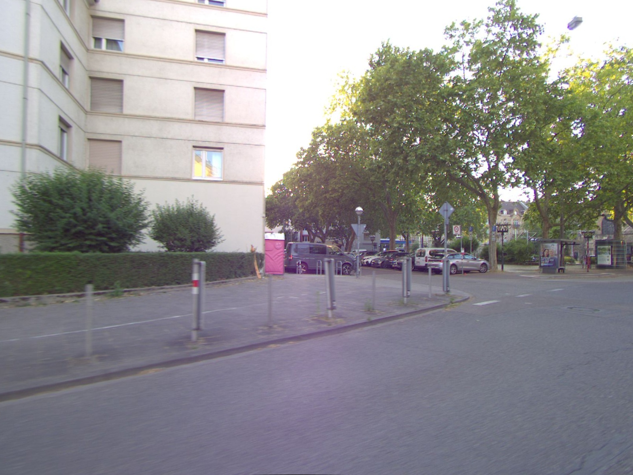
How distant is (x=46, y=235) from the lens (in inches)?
425

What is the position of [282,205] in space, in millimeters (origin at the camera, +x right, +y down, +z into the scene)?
(-6195, -5570, 70337)

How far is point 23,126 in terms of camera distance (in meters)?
13.6

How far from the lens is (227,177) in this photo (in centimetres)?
2068

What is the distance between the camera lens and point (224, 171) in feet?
67.9

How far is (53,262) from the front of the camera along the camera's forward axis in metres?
9.05

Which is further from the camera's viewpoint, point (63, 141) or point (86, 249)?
point (63, 141)

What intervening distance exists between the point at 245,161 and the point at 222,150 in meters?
1.31

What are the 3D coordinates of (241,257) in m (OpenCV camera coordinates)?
(-3.06, 0.81, 15.76)

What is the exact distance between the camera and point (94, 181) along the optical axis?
36.9ft

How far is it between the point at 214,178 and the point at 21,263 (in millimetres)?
12444

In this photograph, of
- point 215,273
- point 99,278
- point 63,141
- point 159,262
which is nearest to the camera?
point 99,278

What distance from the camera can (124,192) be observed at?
1238 cm

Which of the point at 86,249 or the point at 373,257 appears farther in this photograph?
the point at 373,257

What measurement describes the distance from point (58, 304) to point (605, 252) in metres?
44.6

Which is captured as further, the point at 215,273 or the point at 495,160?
the point at 495,160

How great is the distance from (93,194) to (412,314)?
365 inches

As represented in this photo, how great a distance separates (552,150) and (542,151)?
0.79 meters

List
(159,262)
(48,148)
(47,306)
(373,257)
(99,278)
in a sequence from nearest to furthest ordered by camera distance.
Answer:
(47,306) → (99,278) → (159,262) → (48,148) → (373,257)

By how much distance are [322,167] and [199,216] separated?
35176 mm

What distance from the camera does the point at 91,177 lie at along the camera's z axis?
475 inches

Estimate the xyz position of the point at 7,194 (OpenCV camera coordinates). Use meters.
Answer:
(-10.89, -1.45, 13.24)

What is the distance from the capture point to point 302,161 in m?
40.4
